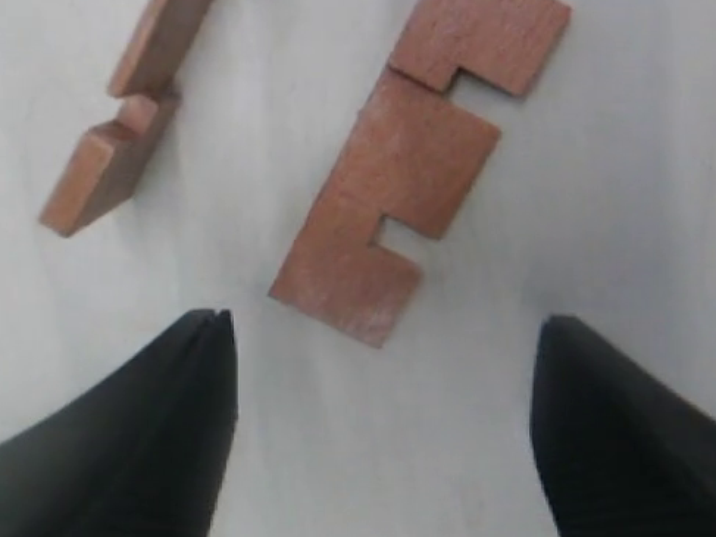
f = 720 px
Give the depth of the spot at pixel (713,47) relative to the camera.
12.6 centimeters

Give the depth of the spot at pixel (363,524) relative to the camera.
16.7 centimeters

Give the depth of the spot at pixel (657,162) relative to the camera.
13.4 centimeters

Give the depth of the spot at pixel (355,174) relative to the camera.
13.9 centimeters

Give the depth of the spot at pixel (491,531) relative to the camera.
16.4 centimeters

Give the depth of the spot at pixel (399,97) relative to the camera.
13.3 centimeters

